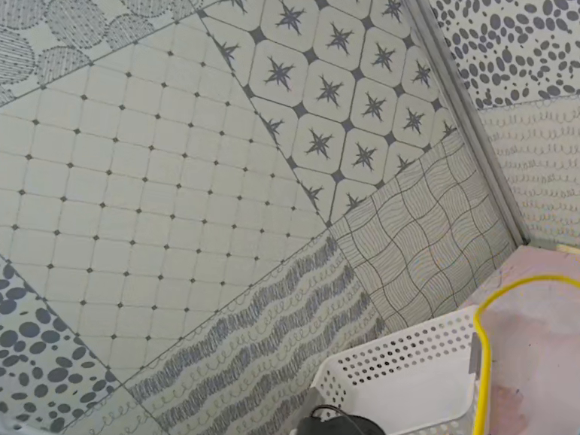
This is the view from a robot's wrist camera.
Of the two, the point at (312, 421) and the point at (1, 35), the one nearest the camera is the point at (312, 421).
The camera is separated from the point at (474, 13) by 77 centimetres.
Looking through the camera, the point at (361, 80) is about 86 centimetres away.
The estimated distance from the point at (361, 80) to the point at (579, 89) is 36 centimetres.
